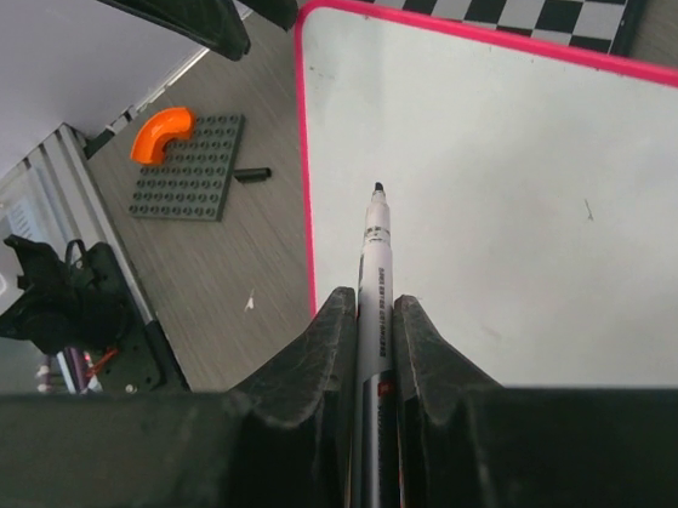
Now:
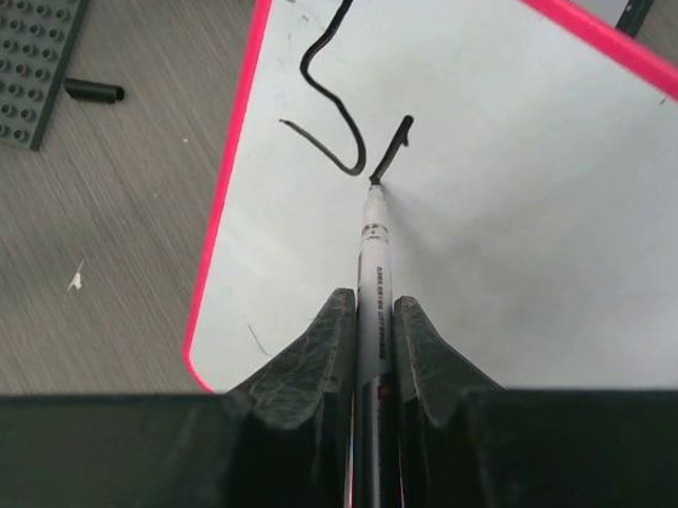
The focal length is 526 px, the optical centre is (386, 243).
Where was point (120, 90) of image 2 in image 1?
[268, 170]
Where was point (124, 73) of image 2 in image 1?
[270, 159]
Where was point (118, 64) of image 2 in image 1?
[265, 154]
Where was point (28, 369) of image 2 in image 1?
[223, 369]
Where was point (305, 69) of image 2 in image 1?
moved
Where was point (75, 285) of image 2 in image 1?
[250, 306]
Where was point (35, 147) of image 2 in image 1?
[219, 218]
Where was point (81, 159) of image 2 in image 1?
[248, 221]
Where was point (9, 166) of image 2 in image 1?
[204, 235]
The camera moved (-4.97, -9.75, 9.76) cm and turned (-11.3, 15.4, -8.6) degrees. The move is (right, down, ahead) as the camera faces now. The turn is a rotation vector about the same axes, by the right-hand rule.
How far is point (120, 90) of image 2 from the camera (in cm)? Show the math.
Match in image 1: (268, 170)
Lens distortion: small
With the camera's turn undone = (268, 170) rotated by (11.3, -15.4, 8.6) degrees = (118, 14)
Parallax in y = 14 - 90 = -76 px
Pixels from centre = 14 - 243 = -229 px
Depth = (focal length * move down - pixels from centre * move ahead) / parallax = (526 * (-9.75) - (-229) * 9.76) / (-76) = (-5128.5 - (-2235.04)) / (-76) = -2893.46 / (-76) = 38.1 cm
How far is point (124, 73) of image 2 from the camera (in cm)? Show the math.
Match in image 1: (270, 159)
Lens distortion: small
With the camera's turn undone = (270, 159) rotated by (11.3, -15.4, 8.6) degrees = (121, 1)
Parallax in y = 1 - 73 = -72 px
Pixels from centre = 1 - 243 = -242 px
Depth = (focal length * move down - pixels from centre * move ahead) / parallax = (526 * (-9.75) - (-242) * 9.76) / (-72) = (-5128.5 - (-2361.92)) / (-72) = -2766.58 / (-72) = 38.4 cm
